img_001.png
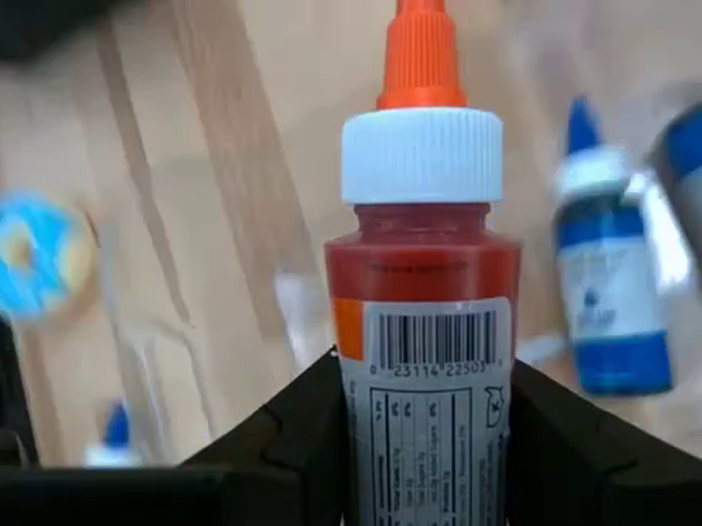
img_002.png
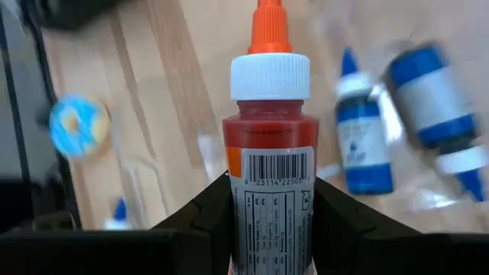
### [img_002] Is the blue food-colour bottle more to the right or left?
right

